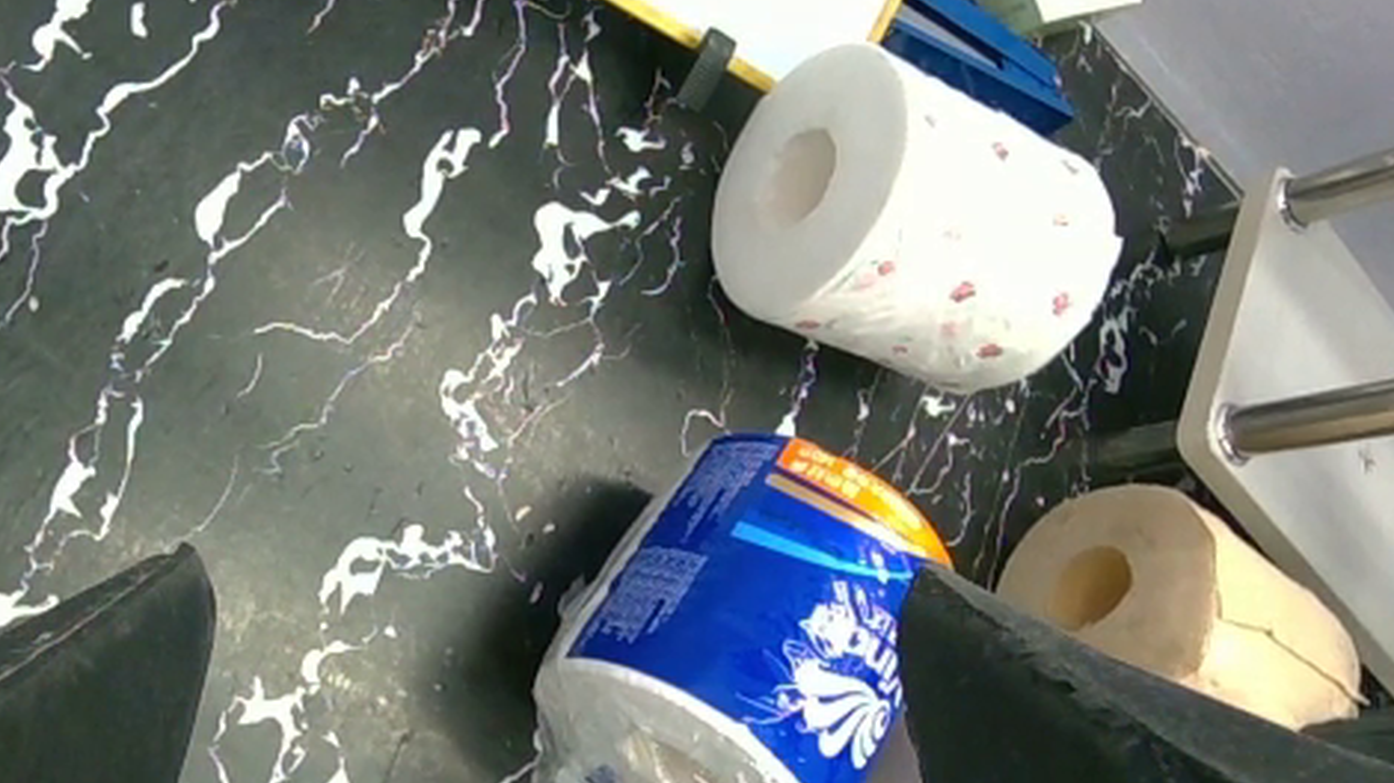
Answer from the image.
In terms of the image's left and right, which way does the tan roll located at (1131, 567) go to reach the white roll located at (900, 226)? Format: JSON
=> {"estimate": "left"}
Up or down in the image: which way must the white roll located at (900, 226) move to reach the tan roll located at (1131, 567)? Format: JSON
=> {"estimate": "down"}
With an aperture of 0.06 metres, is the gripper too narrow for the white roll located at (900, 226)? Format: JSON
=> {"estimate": true}
